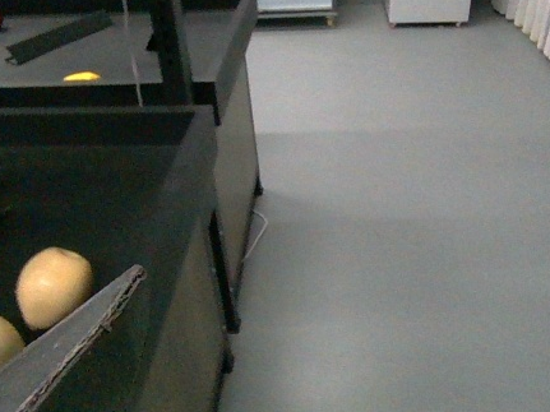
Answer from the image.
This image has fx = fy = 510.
What is the distance between the camera and the spot at <98, 350>?
83 mm.

Camera-to-spot at <106, 292> range?
90 mm.

What's the depth to the spot at <91, 273>?
681 mm.

Give an estimate of the distance between the spot at <119, 288> and the spot at <125, 325>.
6 mm.

Estimate depth: the spot at <142, 301>.
99 mm.

Estimate the distance between the camera and the spot at <119, 288>.
92 mm.

